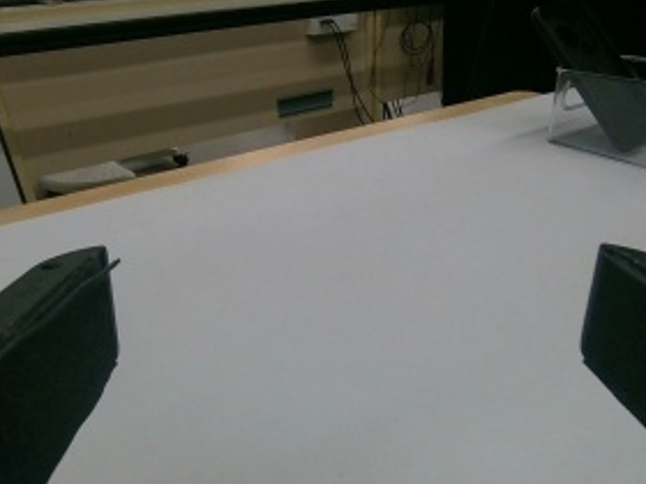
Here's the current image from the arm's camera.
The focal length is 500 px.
Out of the surface at x=367, y=107 and the surface at x=137, y=31, closest to the camera is the surface at x=137, y=31.
Out of the surface at x=268, y=201 and the surface at x=358, y=86, closest to the camera is the surface at x=268, y=201.
Out of the surface at x=310, y=238 and the surface at x=351, y=289, closest to the camera is the surface at x=351, y=289.
The distance from the surface at x=17, y=203 to the surface at x=268, y=201 is 47.1 in.
The distance between the lens and the surface at x=17, y=203 is 51.7 in.
The actual distance between the surface at x=351, y=289 and the surface at x=137, y=31 is close to 37.8 in.
From the surface at x=310, y=238 to the surface at x=367, y=107 it is 60.4 in.
